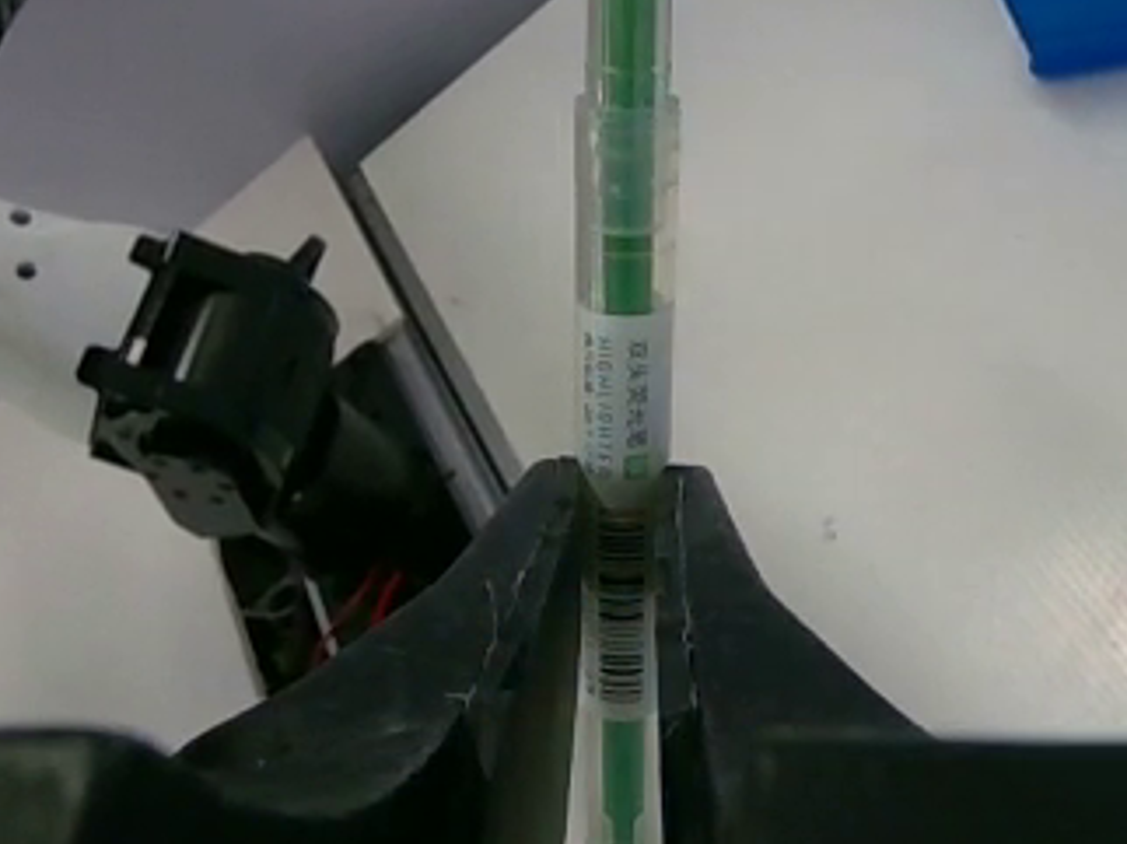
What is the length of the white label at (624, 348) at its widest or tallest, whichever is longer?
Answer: around 0.7 inches
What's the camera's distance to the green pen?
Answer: around 4.9 inches
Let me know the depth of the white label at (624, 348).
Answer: around 5.3 inches
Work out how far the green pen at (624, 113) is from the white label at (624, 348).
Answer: around 0.9 inches
